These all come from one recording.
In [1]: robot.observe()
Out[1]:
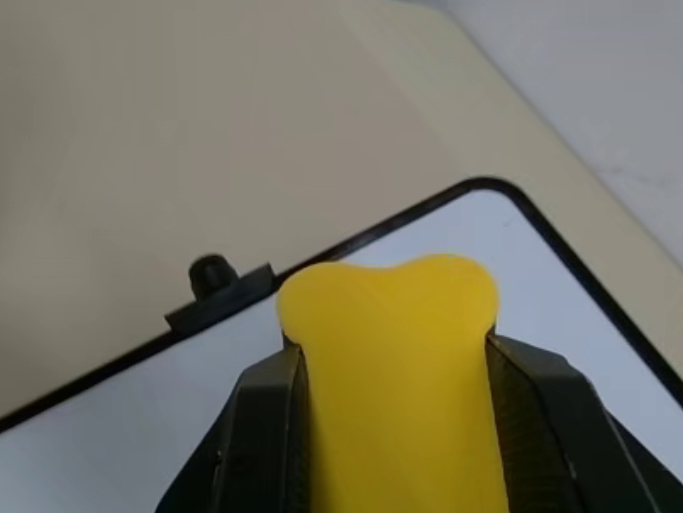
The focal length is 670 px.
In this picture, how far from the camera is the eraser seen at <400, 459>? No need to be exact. 9 centimetres
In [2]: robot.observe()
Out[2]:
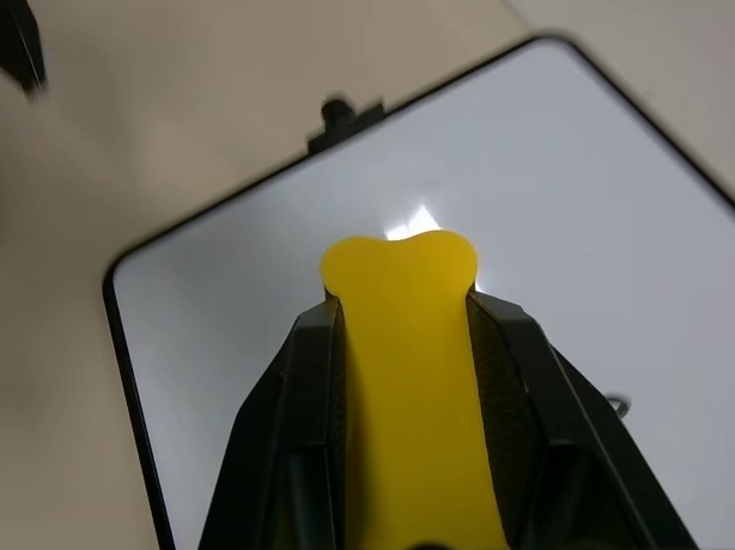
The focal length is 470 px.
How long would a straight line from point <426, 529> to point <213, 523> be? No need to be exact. 4 centimetres
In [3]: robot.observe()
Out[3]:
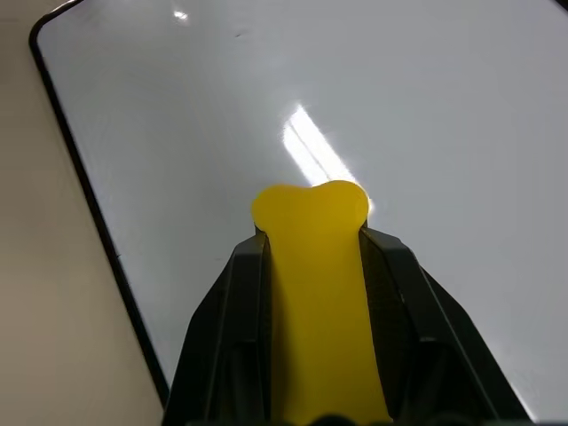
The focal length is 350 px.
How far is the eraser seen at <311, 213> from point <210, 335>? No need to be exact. 5 centimetres
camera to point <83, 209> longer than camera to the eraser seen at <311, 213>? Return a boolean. true
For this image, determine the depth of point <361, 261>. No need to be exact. 9 centimetres
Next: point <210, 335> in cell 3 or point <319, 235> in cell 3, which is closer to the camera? point <210, 335> in cell 3
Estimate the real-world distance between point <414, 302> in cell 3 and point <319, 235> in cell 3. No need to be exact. 4 centimetres
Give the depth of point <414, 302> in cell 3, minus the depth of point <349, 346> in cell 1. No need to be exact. -3 centimetres
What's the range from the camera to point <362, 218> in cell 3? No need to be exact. 10 centimetres
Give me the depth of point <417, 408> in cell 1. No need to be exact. 9 centimetres
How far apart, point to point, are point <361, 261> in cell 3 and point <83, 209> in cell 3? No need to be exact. 11 centimetres
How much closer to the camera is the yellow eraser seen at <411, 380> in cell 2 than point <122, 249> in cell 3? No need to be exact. 4 centimetres
